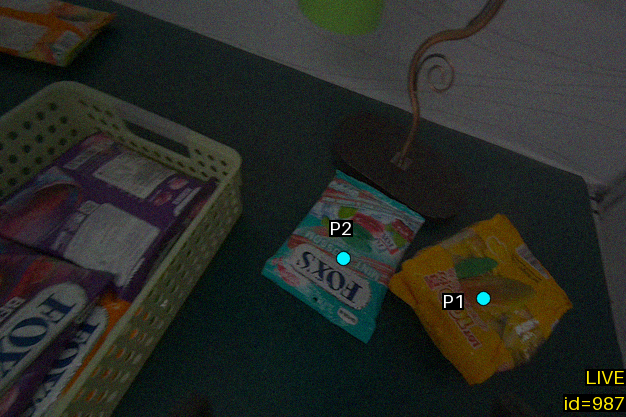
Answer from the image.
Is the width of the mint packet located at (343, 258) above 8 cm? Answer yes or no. Yes
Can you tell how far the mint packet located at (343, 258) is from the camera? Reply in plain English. The distance from the camera to the mint packet located at (343, 258) is 34.7 cm.
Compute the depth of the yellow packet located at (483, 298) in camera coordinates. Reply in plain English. The camera sees the yellow packet located at (483, 298) at a depth of 32.1 cm.
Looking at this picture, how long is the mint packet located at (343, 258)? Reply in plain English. The maximum extent of the mint packet located at (343, 258) is roughly 17.6 cm.
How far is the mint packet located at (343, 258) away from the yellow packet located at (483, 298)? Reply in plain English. The segment joining the mint packet located at (343, 258) and the yellow packet located at (483, 298) has a length of 16.0 cm.
